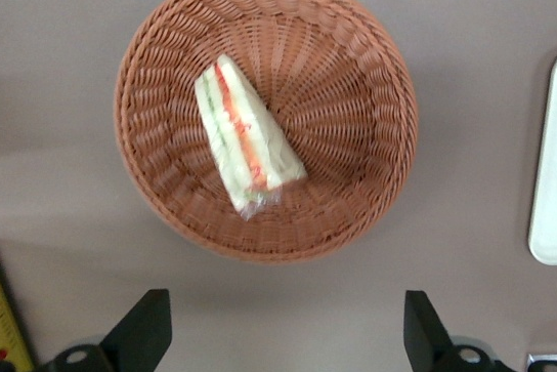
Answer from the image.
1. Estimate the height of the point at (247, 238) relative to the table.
around 3.9cm
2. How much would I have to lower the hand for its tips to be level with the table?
around 29.0cm
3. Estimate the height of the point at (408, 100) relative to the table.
around 5.8cm
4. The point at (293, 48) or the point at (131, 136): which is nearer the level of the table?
the point at (293, 48)
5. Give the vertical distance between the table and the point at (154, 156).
around 3.2cm
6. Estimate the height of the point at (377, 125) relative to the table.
around 1.8cm
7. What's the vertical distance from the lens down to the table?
around 42.3cm
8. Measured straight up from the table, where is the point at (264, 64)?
around 1.8cm
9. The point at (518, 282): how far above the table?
around 0.0cm
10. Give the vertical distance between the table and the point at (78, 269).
around 0.0cm
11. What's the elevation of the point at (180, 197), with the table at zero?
around 3.4cm
